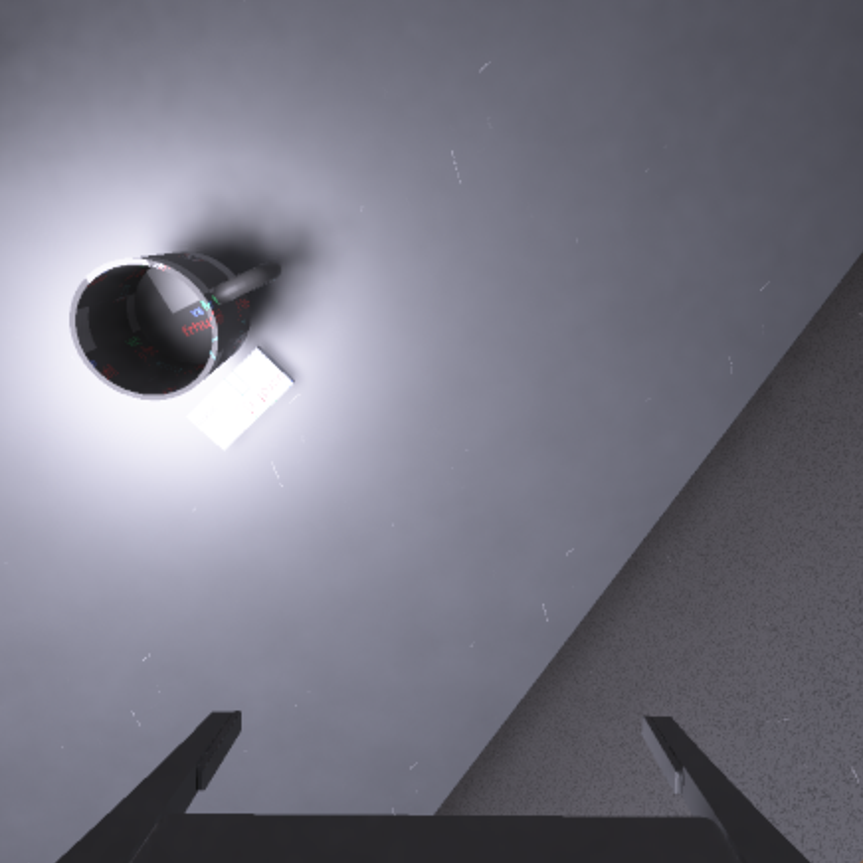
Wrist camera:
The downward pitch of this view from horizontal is 73°.
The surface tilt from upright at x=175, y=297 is 90°.
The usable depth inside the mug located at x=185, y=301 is 8.6 cm.
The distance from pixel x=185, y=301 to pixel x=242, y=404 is 7.3 cm.
